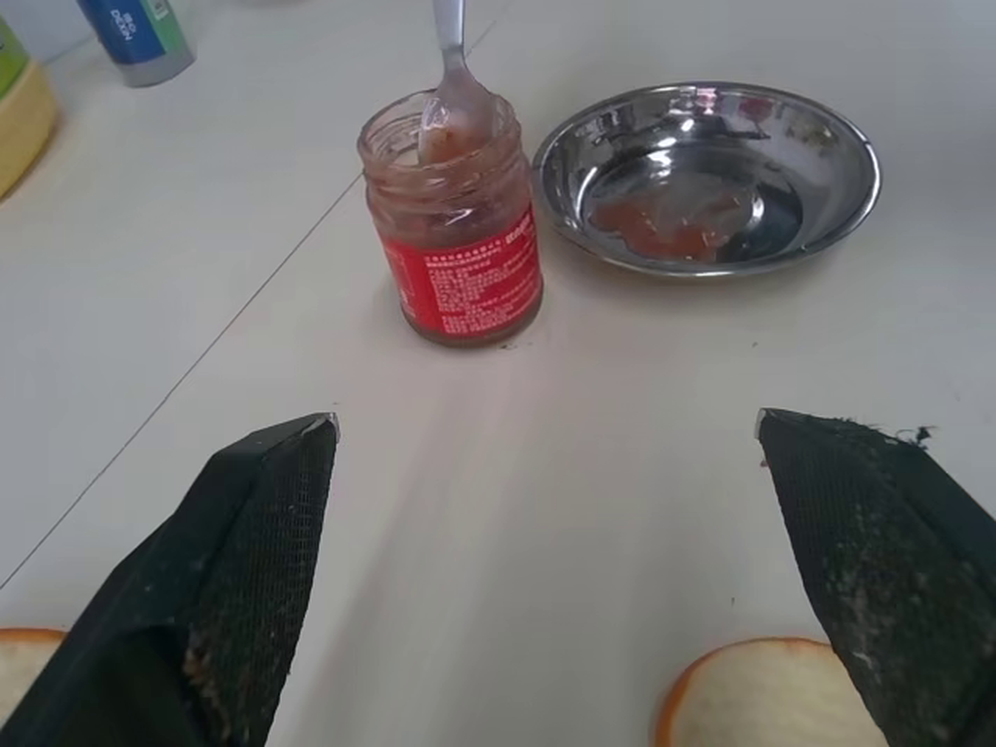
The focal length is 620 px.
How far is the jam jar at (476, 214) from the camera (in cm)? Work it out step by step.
True span ≈ 5.4 cm
Endpoints: (376, 231), (531, 205)
Apparent span = √((531 - 376)² + (231 - 205)²) = 157 px
Depth = focal length · true span / apparent span = 620 · 5.4 / 157 = 21.3 cm
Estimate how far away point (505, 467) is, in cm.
20.7
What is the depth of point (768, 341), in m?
0.225
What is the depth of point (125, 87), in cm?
47.3
